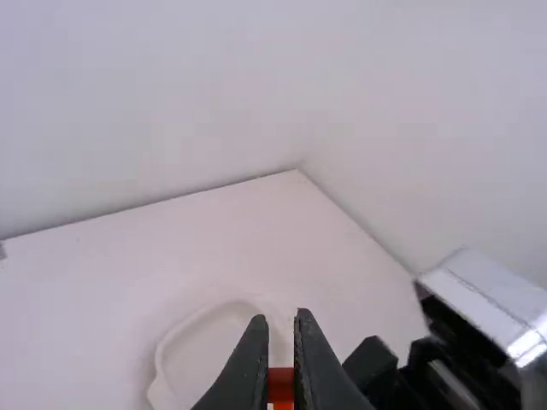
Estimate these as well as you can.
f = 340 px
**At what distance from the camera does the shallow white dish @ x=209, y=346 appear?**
49.0 cm

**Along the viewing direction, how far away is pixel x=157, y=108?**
52.1 cm

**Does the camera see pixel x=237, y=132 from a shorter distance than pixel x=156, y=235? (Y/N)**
N

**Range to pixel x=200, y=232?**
65.6 cm

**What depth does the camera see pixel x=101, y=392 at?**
38.8 cm

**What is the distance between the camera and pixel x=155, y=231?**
60.5 cm

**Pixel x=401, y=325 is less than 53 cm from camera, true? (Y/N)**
N

